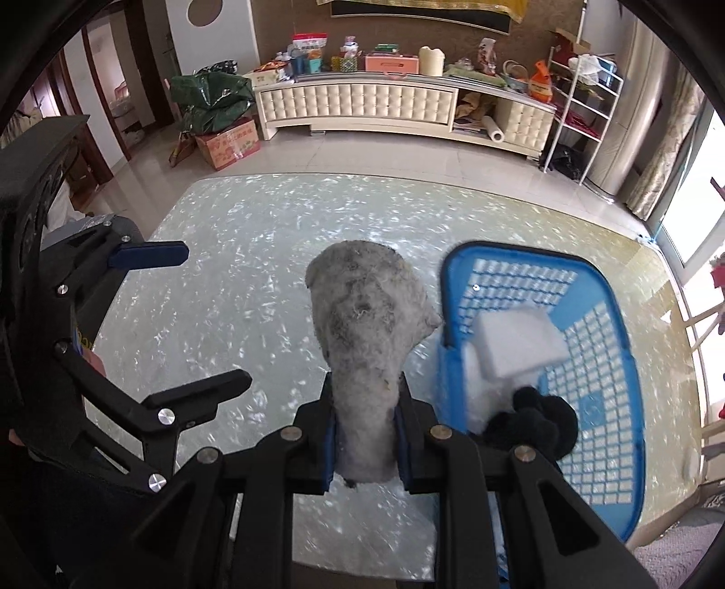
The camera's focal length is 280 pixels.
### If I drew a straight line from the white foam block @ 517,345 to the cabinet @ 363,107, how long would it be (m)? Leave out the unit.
1.512

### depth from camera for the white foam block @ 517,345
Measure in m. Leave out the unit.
0.198

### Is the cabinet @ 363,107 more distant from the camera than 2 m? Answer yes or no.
No

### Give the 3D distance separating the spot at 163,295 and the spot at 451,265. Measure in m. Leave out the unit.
0.400

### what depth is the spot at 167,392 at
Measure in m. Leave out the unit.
0.086

